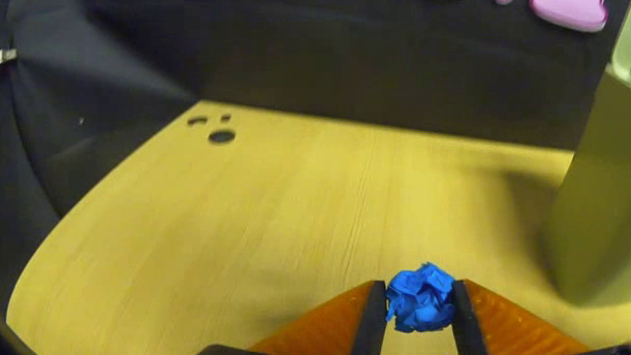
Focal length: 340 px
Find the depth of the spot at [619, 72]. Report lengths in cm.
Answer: 25.3
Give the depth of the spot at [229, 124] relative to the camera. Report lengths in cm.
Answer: 64.6
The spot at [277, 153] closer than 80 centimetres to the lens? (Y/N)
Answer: Y
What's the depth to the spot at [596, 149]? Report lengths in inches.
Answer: 10.5
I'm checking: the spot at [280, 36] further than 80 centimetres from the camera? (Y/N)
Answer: N
